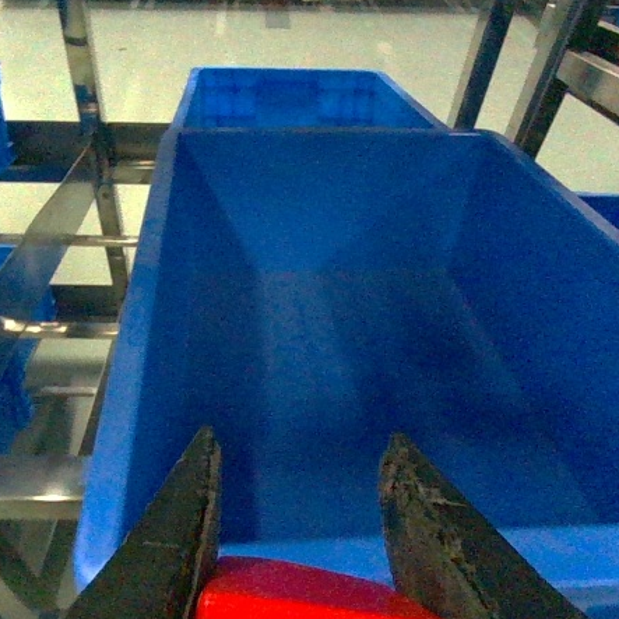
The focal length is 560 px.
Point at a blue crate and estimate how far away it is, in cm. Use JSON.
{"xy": [225, 95], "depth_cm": 96.3}
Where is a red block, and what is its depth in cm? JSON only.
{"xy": [259, 601], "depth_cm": 7.0}
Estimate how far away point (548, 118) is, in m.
0.918
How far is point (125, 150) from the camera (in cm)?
104.2
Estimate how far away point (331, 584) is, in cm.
7.8
